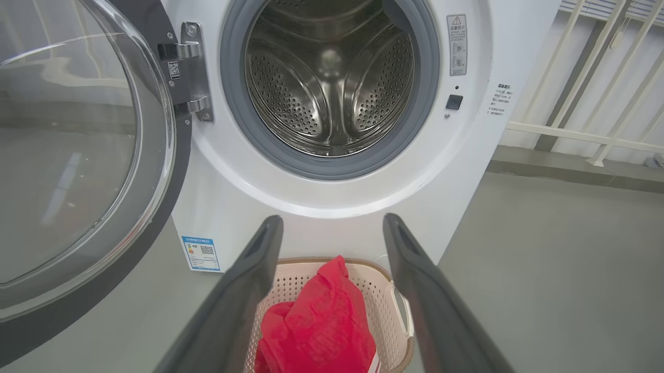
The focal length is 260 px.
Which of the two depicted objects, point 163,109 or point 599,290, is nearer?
point 163,109

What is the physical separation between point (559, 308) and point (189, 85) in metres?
0.952

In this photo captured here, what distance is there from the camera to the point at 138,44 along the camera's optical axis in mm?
239

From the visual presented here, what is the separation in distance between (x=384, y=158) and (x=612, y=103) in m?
1.508

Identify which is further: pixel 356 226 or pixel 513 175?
pixel 513 175

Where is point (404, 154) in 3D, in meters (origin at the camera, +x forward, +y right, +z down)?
(0.454, 0.131, -0.046)

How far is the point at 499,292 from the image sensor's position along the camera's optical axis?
64.8 cm

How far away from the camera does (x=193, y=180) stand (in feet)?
1.513

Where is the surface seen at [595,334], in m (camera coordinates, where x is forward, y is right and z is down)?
(0.561, 0.628, 0.371)

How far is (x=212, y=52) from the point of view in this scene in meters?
0.366

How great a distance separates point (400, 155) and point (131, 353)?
61.8cm

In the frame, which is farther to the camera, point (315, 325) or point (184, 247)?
point (184, 247)

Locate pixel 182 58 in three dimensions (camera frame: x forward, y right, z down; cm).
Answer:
(33.4, -20.1, -16.4)

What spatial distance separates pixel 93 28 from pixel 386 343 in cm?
57.1

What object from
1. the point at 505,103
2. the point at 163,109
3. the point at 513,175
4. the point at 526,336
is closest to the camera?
the point at 163,109

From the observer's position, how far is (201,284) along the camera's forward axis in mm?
590

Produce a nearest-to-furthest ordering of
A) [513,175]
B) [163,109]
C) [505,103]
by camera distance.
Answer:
[163,109] → [505,103] → [513,175]

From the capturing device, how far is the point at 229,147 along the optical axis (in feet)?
1.462

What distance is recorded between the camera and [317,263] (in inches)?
20.09

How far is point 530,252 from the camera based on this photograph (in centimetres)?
80.1

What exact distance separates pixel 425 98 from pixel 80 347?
0.768 metres

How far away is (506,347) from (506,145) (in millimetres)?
1294

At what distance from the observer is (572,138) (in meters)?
1.302
